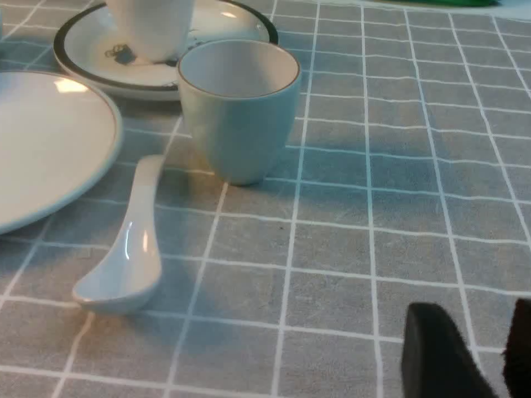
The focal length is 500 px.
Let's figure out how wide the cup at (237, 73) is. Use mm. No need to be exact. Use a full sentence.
For the cup at (237, 73), the width is 68 millimeters.

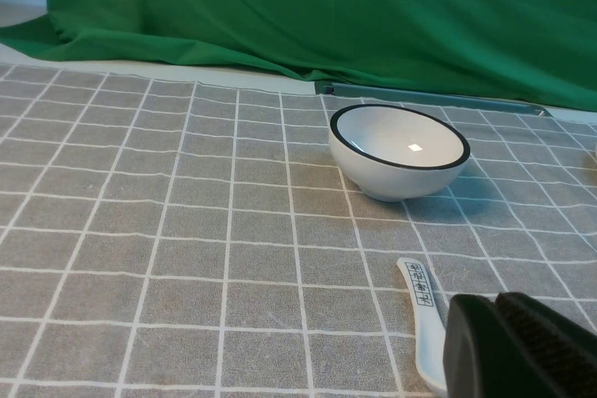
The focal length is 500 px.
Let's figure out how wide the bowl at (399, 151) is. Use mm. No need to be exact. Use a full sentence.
For the bowl at (399, 151), the width is 105 millimeters.

